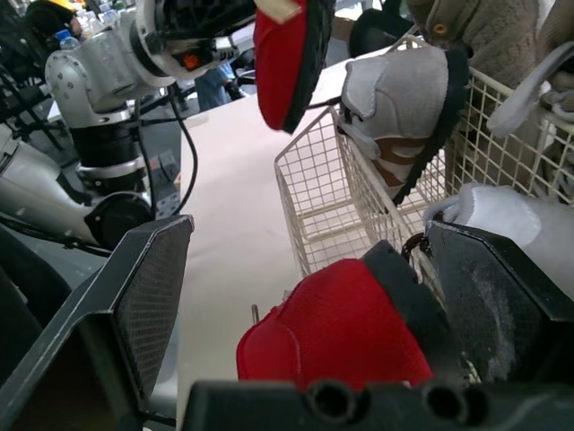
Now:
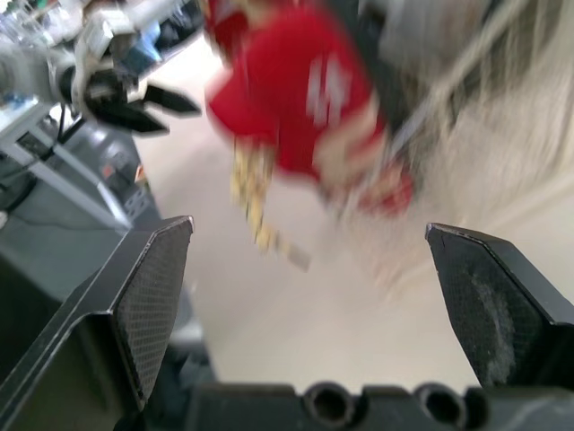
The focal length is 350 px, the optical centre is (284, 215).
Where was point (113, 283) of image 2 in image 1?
on the gripper
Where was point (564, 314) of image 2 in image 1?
on the gripper
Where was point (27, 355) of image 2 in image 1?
on the gripper
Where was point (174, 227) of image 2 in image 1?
on the gripper
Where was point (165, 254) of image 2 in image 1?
on the gripper
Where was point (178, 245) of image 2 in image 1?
on the gripper
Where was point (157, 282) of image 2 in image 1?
on the gripper
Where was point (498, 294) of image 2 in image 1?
on the gripper
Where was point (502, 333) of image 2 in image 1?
on the gripper
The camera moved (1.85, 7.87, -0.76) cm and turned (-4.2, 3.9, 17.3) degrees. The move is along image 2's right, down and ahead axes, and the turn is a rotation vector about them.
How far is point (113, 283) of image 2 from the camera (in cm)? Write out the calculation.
Match in image 1: it moves with the camera, so can't triangulate
Depth by eye ≈ 6.4 cm
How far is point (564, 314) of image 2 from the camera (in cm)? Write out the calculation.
Match in image 1: it moves with the camera, so can't triangulate
Depth by eye ≈ 5.8 cm
